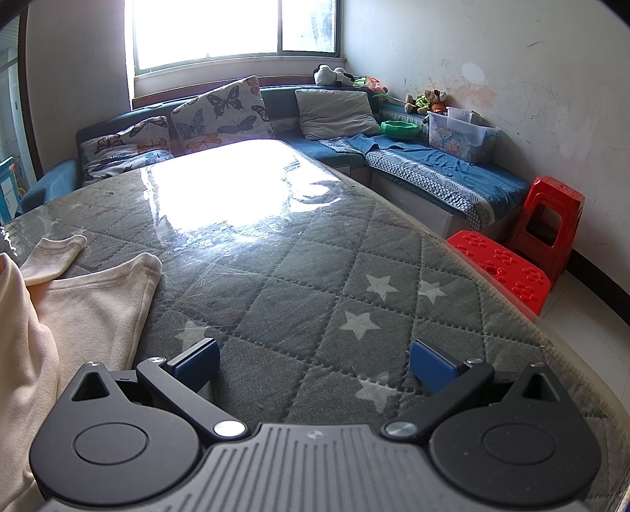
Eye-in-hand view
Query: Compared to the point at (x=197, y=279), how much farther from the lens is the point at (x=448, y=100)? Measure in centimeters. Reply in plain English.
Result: Compared with the point at (x=197, y=279), the point at (x=448, y=100) is farther from the lens by 145.5 cm.
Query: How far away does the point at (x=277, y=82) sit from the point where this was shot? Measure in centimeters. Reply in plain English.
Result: The point at (x=277, y=82) has a depth from the camera of 205.8 cm.
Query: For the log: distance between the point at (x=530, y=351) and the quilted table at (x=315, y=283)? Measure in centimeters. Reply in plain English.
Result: The point at (x=530, y=351) and the quilted table at (x=315, y=283) sit about 15.5 cm from each other.
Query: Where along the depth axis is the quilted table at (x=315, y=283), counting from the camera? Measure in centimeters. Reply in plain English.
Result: The camera sees the quilted table at (x=315, y=283) at a depth of 19.8 cm.
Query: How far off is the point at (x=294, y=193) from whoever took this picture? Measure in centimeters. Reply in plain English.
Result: From where the picture was taken, the point at (x=294, y=193) is about 31.7 cm away.
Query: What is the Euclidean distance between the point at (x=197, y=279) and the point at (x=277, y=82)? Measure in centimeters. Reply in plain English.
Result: Between the point at (x=197, y=279) and the point at (x=277, y=82), the distance is 247.4 cm.
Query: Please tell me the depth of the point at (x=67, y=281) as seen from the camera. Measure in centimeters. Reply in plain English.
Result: The camera is separated from the point at (x=67, y=281) by 18.7 cm.
